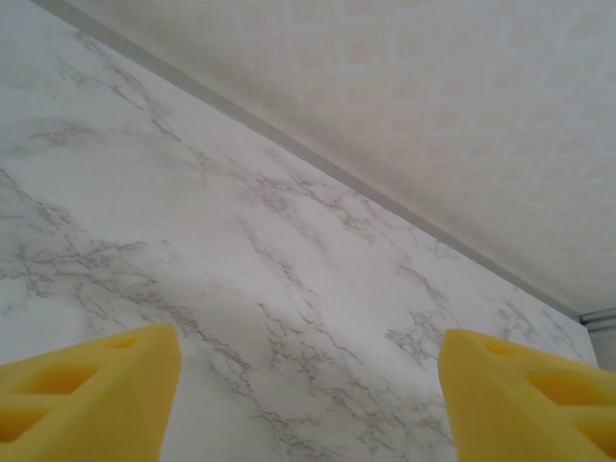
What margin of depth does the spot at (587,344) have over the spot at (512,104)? Around 32.5 cm, I think.
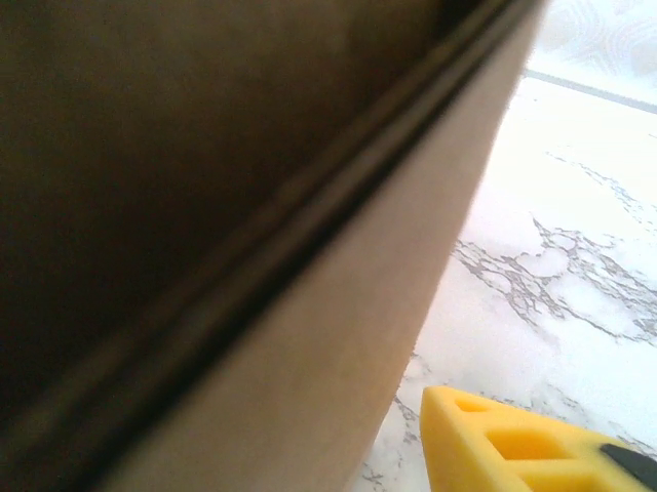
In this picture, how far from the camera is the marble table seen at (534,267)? Close to 19.5 cm.
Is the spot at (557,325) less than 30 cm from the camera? yep
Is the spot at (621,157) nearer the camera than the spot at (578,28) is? yep
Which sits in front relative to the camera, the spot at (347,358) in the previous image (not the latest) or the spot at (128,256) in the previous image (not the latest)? Going with the spot at (128,256) in the previous image (not the latest).
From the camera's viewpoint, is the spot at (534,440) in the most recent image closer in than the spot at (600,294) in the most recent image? yep
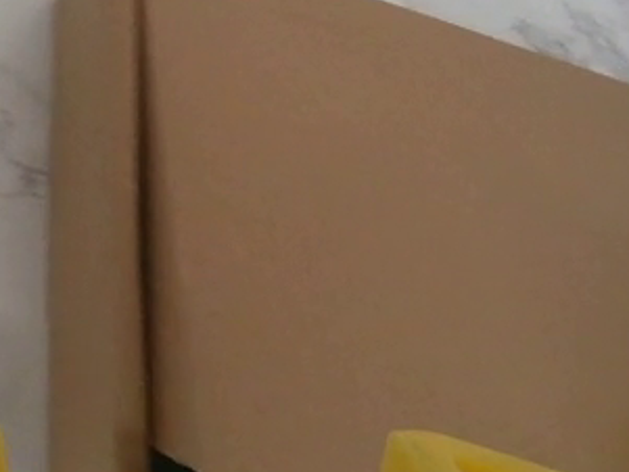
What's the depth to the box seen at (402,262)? It's about 23.7 cm away.
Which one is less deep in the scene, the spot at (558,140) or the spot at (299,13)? the spot at (299,13)
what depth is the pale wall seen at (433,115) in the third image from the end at Depth: 40.7 cm.
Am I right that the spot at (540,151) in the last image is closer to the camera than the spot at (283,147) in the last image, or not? nope
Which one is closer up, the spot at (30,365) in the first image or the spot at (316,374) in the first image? Pretty sure it's the spot at (30,365) in the first image.
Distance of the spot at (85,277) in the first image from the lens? Maybe 25.4 cm.
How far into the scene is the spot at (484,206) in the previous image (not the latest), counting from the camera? About 21.8 cm.
